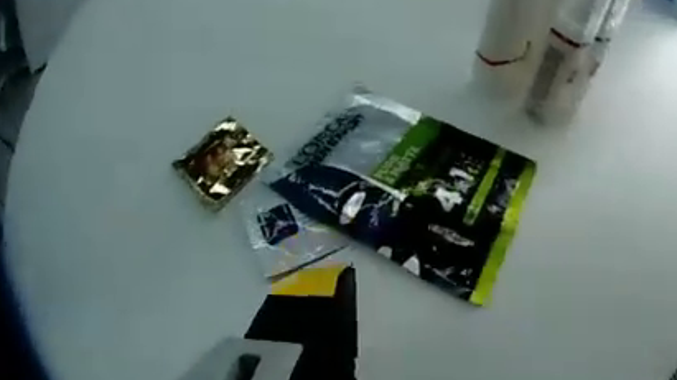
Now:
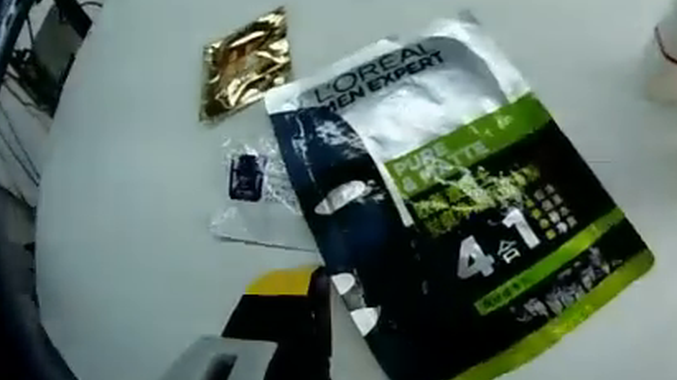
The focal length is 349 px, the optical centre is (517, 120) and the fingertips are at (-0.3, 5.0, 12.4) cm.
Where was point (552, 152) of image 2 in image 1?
[452, 137]
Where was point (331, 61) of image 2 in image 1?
[294, 139]
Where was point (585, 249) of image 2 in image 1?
[497, 172]
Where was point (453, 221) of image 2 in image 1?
[425, 186]
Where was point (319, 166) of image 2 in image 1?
[327, 197]
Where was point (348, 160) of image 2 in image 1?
[345, 185]
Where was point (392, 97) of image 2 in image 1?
[349, 144]
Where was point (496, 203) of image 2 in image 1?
[441, 169]
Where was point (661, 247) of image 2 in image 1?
[535, 154]
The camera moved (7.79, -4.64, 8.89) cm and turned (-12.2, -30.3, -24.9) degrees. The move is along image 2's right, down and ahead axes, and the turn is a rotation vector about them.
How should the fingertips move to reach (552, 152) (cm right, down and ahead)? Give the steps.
Match in image 1: (452, 137)
Lens distortion: small
Without the rotation = (452, 137) rotated by (12.2, 30.3, 24.9) degrees = (653, 73)
Shift in x = 653 − 552 = 101 px
Pixels from centre = 653 − 517 = 136 px
Depth = (focal length × move right − pixels from centre × move ahead) / shift = (349 × 7.79 − 136 × 8.89) / 101 = (2718.71 − 1209.04) / 101 = 1509.67 / 101 = 14.9 cm
Right of the camera = (x − centre x) × depth / focal length = (552 − 517) × 14.9 / 349 = 1.5 cm
Down from the camera = (y − centre y) × depth / focal length = (152 − 120) × 14.9 / 349 = 1.4 cm
Offset = (right, down, depth) − fingertips = (1.5, 1.4, 14.9) − (-0.3, 5.0, 12.4) = (1.8, -3.6, 2.5) cm
If I closed now, would that point be between the fingertips? no
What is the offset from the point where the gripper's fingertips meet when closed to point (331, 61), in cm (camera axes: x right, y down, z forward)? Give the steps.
Match in image 1: (294, 139)
Lens distortion: too large to triangulate
Depth by eye ≈ 15.8 cm
Right of the camera ≈ -9.5 cm
Down from the camera ≈ -3.0 cm
Offset = (right, down, depth) − fingertips = (-9.5, -3.0, 15.8) − (-0.3, 5.0, 12.4) = (-9.2, -8.0, 3.4) cm
If I closed now, would that point be between the fingertips? no
